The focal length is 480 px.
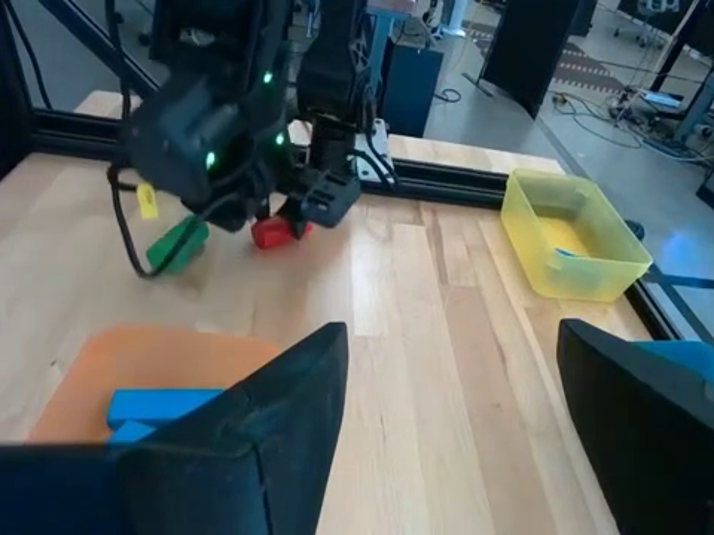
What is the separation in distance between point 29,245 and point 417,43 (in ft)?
6.664

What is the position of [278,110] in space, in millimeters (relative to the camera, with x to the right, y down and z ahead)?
(-61, -125, 388)

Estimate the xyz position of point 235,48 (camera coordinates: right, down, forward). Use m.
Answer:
(-0.079, -0.145, 0.324)

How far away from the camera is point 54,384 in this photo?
14.66 inches

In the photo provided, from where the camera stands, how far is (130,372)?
35.6 cm

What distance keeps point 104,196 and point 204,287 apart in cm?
18.3

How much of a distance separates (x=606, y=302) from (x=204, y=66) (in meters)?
0.482

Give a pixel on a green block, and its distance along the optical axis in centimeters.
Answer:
(177,244), 45.9 centimeters

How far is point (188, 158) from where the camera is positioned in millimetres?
317

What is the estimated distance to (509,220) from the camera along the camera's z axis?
610mm

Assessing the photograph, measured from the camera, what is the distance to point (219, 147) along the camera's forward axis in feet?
1.118

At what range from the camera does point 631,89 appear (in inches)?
147.08

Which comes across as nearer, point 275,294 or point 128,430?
point 128,430

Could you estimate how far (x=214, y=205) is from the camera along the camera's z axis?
0.389m

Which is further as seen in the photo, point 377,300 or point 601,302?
point 601,302

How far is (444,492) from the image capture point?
1.142ft

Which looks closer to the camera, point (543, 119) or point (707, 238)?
point (707, 238)

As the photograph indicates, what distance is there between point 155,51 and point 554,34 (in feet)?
11.199
